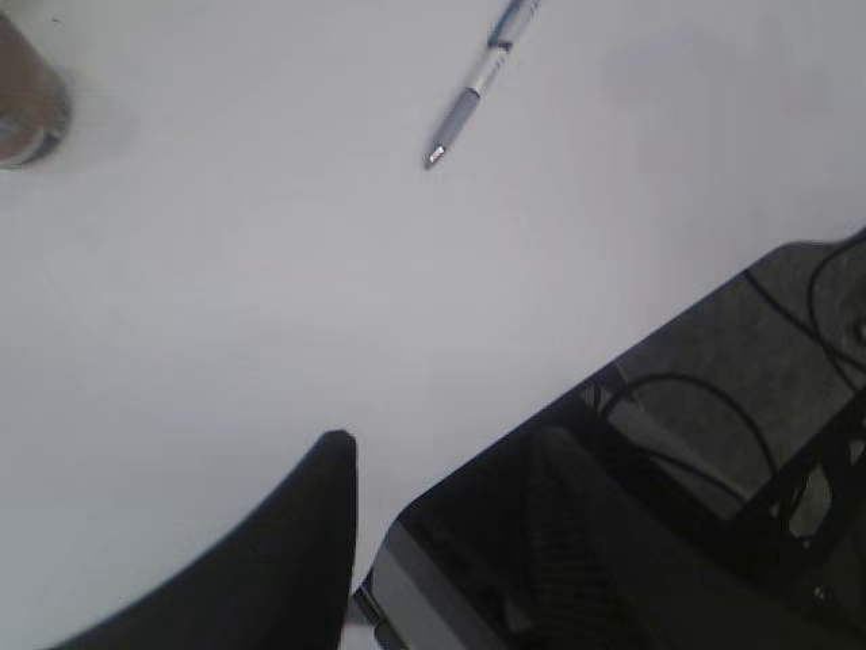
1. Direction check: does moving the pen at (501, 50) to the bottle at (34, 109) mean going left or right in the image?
Left
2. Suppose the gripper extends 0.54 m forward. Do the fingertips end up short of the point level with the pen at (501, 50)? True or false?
False
